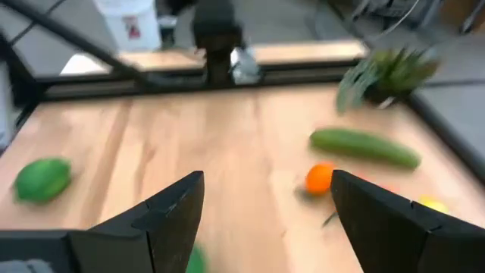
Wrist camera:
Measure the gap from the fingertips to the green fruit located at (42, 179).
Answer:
339 mm.
